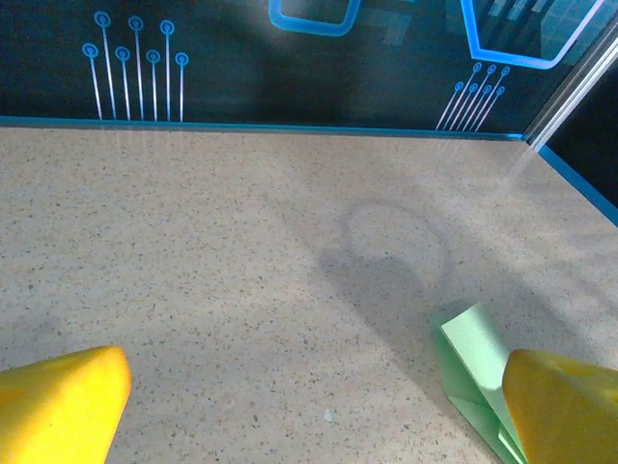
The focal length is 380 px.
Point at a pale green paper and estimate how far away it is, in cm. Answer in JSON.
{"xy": [473, 348], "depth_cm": 36.6}
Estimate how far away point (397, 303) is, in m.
0.43
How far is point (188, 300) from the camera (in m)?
0.37
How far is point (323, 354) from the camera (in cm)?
36.5
